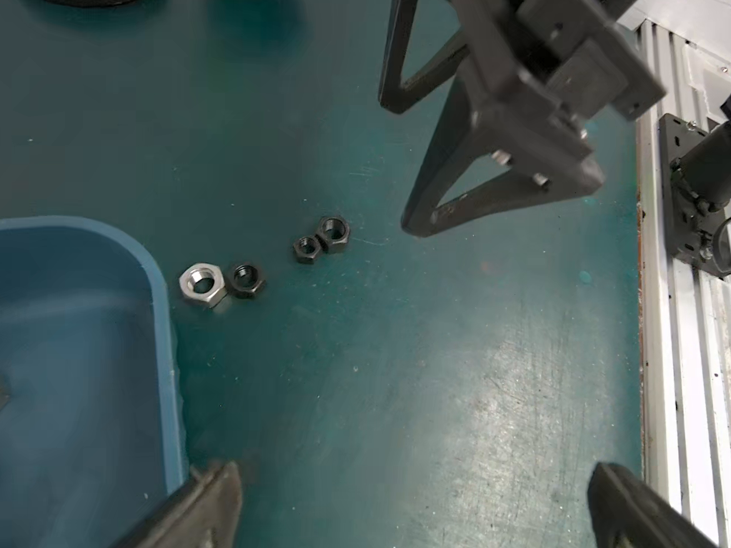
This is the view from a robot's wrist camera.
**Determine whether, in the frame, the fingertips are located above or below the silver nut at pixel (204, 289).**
In the frame, the fingertips are below the silver nut at pixel (204, 289).

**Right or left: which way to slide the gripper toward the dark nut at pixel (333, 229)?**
I'd say left.

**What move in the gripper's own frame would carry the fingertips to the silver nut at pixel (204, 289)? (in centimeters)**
You'd move 13.2 cm left, 2.6 cm down and 14.3 cm forward.

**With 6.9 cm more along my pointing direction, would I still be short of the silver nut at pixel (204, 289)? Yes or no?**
yes

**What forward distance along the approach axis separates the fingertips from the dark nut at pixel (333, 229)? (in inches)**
Roughly 7.7 in ahead of the tips.

